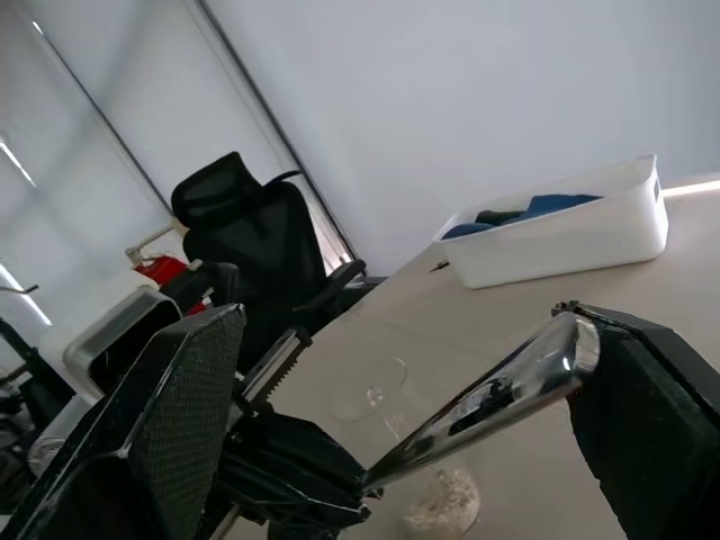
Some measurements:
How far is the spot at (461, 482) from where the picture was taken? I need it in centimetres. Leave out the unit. 32.4
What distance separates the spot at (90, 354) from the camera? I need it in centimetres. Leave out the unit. 16.0
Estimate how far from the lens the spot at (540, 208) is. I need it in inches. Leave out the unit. 20.7
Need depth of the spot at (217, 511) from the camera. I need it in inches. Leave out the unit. 6.7
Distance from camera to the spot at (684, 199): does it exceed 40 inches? nope
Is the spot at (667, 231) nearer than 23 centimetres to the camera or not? nope
